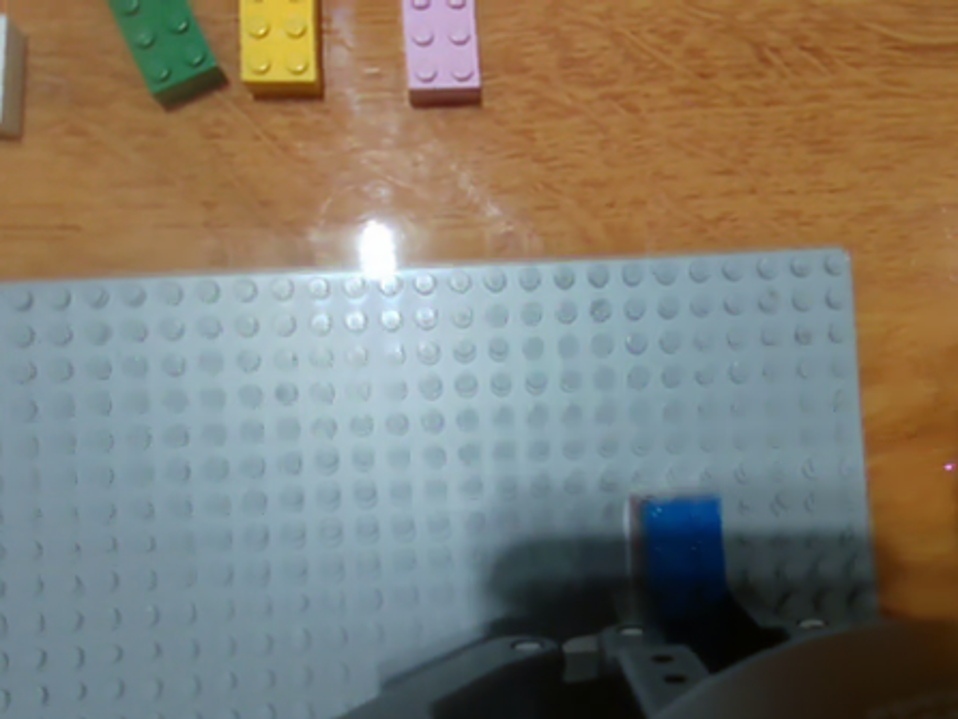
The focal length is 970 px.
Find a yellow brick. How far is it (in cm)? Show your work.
Pixel: (282, 56)
Edge pixels: (241, 48), (318, 48)
Size in the image = 318 - 241 = 77 px
Actual size: about 1.7 cm
Distance = focal length * actual size / size in the image = 970 * 1.7 / 77 = 21.4 cm
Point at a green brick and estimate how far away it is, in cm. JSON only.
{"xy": [153, 41], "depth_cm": 21.2}
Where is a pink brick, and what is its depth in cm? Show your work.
Pixel: (450, 50)
Edge pixels: (407, 53), (478, 49)
Size in the image = sqrt((478 - 407)^2 + (53 - 49)^2) = 71 px
Actual size: about 1.6 cm
Distance = focal length * actual size / size in the image = 970 * 1.6 / 71 = 21.9 cm
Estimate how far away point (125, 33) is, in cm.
21.2
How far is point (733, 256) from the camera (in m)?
0.228
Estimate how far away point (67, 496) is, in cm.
21.4
